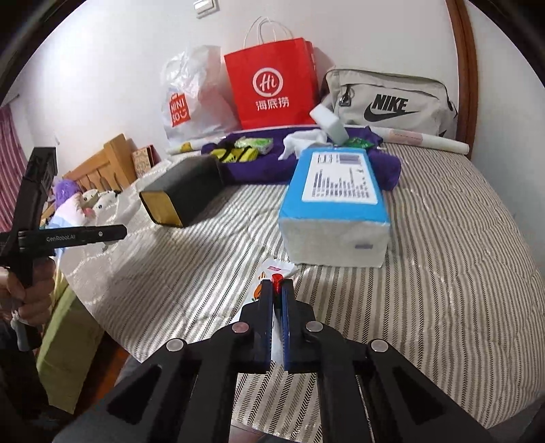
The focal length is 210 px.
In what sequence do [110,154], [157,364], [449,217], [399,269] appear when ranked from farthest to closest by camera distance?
[110,154] > [449,217] > [399,269] > [157,364]

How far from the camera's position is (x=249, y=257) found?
218 millimetres

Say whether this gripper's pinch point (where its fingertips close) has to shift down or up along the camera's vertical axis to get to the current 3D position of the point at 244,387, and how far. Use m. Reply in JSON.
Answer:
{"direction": "down", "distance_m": 0.078}

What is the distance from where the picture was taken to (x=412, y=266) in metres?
0.171

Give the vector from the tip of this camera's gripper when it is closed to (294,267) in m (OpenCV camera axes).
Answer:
(0.016, -0.002, 0.069)

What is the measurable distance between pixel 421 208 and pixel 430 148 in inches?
11.45

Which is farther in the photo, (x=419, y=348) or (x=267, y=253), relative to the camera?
(x=267, y=253)

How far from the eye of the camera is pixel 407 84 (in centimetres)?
34.7

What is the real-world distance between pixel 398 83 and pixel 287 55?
0.286 m

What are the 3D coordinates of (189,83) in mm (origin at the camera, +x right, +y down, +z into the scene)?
(-254, -431, 461)

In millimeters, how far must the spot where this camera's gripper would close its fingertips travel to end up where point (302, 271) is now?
69

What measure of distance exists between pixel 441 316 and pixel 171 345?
0.193 m

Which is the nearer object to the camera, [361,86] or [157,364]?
[157,364]

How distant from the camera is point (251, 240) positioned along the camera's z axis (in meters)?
0.238

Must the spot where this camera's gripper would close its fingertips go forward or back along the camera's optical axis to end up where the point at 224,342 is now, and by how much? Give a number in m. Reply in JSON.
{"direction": "back", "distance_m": 0.063}

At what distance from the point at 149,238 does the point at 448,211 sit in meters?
0.436

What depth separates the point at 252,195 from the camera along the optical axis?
0.315 m

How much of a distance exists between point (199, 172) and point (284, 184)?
13.1 cm

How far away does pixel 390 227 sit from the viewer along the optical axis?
8.49 inches

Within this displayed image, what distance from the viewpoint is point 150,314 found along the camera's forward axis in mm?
179

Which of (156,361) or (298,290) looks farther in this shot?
(298,290)

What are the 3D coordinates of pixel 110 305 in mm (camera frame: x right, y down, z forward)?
(-208, 93, 190)

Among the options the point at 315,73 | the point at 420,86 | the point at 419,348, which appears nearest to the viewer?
the point at 419,348

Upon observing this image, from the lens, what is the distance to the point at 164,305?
0.610ft

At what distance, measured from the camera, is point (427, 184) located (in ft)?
0.887

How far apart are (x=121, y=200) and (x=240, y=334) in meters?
0.550

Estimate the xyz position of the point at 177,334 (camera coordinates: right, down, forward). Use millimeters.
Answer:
(-90, 94, 160)
